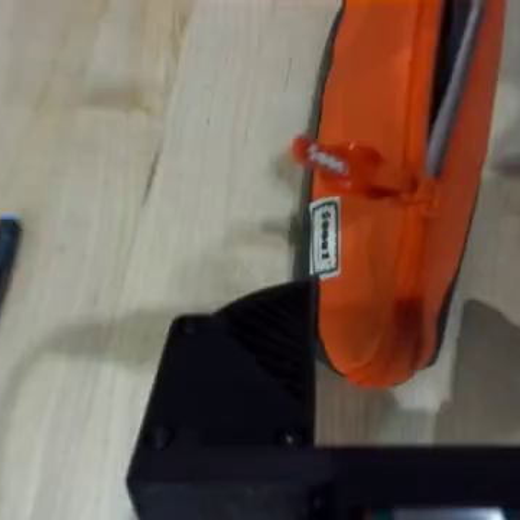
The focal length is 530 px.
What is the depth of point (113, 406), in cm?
25.5
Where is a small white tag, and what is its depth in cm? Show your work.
Pixel: (327, 207)
Edge pixels: (325, 198), (325, 278)
Apparent size = 278 - 198 = 80 px
True size: about 3.6 cm
Depth = focal length * true size / apparent size = 530 * 3.6 / 80 = 23.9 cm
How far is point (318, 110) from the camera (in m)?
0.303
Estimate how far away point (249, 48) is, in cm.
30.5
